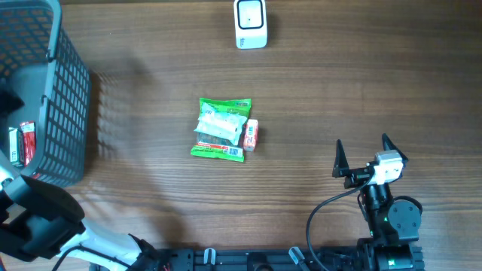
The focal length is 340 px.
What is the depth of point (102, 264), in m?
0.608
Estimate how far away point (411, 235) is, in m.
0.577
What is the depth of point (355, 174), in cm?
68.2
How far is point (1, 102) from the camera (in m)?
0.655
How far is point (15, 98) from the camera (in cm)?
68.1
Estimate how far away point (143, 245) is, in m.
0.707
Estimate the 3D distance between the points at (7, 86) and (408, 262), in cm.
84.1
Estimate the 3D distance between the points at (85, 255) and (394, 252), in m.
0.544
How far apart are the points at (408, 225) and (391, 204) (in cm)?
4.3
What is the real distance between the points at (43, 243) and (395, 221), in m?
0.548
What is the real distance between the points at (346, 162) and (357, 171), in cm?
2.7
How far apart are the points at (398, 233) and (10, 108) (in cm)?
74.8
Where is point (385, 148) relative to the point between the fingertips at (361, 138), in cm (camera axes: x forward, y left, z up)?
-0.3, -5.2, -2.3
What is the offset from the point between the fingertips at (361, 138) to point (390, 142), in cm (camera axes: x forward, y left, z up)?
-2.4, -5.3, -0.9
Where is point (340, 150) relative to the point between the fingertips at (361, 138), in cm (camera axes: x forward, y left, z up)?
-2.5, 5.1, -2.6
